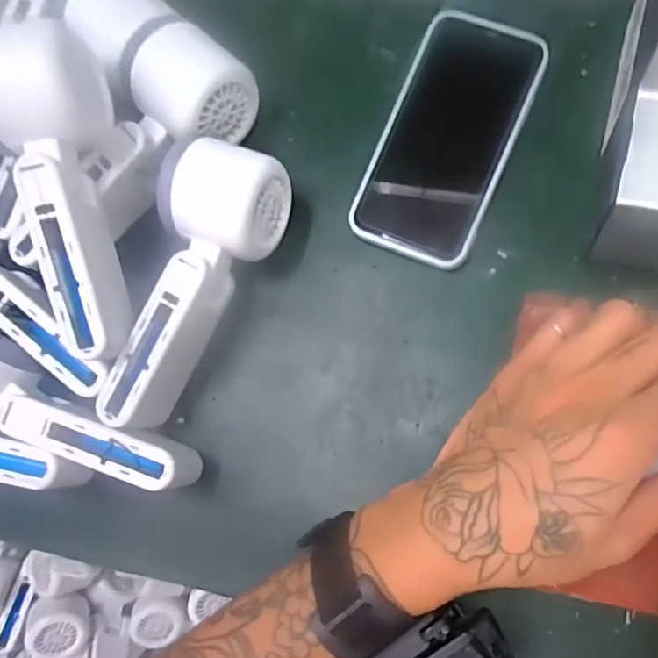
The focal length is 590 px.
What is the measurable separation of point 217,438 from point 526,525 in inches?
7.88

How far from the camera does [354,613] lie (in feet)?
0.756

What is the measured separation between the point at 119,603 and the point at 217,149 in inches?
21.22

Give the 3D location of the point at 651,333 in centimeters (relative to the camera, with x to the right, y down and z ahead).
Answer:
(13.6, 0.2, 23.2)

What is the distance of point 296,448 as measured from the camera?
34.7 cm

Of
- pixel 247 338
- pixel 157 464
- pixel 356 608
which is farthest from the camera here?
pixel 247 338

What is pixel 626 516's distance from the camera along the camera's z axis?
0.216 m

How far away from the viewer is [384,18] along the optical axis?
385 millimetres

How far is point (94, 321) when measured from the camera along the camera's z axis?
32.0cm

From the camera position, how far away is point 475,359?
12.97 inches

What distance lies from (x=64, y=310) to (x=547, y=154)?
11.02 inches

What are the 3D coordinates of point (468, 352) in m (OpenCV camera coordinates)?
(0.081, 0.014, 0.331)

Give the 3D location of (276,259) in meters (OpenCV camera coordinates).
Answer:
(-0.029, -0.039, 0.364)

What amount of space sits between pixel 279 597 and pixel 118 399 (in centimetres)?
14.3

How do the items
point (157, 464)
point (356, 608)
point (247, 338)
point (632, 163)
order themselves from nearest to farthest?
point (356, 608) < point (632, 163) < point (157, 464) < point (247, 338)

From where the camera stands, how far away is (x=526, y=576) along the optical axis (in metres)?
0.219

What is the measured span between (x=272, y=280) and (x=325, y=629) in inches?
7.93

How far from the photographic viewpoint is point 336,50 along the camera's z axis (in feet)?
1.289

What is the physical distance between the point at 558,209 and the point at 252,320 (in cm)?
19.2

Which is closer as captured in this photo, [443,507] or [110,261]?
[443,507]

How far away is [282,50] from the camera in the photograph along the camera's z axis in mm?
399

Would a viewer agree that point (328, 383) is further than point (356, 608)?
Yes
